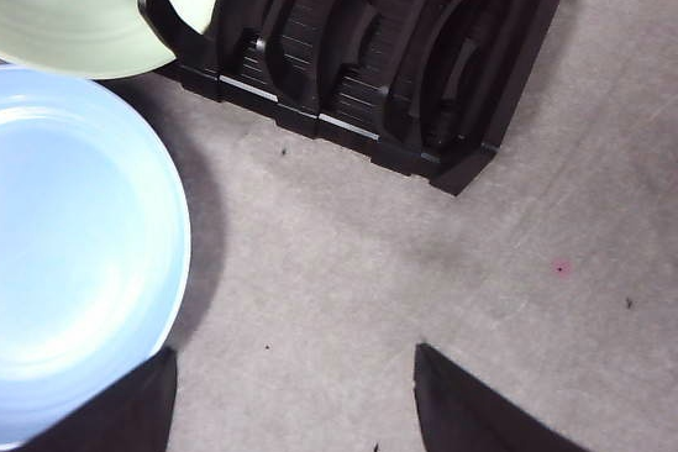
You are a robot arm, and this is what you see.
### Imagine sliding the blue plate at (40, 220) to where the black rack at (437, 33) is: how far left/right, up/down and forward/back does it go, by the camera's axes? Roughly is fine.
Right by 0.21 meters, up by 0.09 meters, back by 0.03 meters

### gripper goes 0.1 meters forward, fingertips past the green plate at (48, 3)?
No

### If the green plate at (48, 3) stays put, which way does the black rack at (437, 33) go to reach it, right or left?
Left

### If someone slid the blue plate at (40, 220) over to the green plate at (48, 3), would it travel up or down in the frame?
Up

